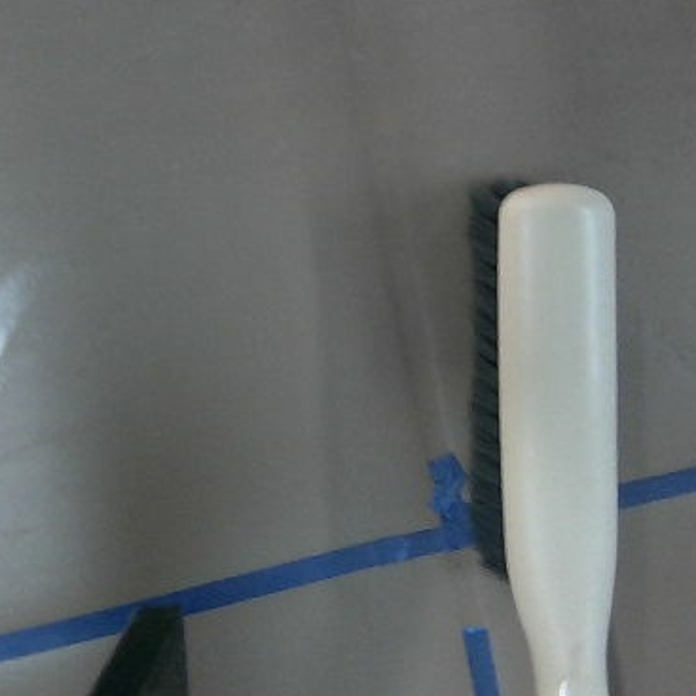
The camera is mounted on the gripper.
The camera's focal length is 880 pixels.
Query: Along the gripper's pointing direction, would the brush handle at pixel column 556, row 344 lie beyond a 2 inches advance?
a) Yes
b) No
Result: a
Query: Calculate the gripper-frame translation, excluding approach, that aligns the gripper with the brush handle at pixel column 556, row 344.
a) 1.7 inches right, 1.3 inches down
b) 1.7 inches left, 1.3 inches up
c) 1.7 inches right, 1.3 inches up
d) 1.7 inches left, 1.3 inches down
Result: c
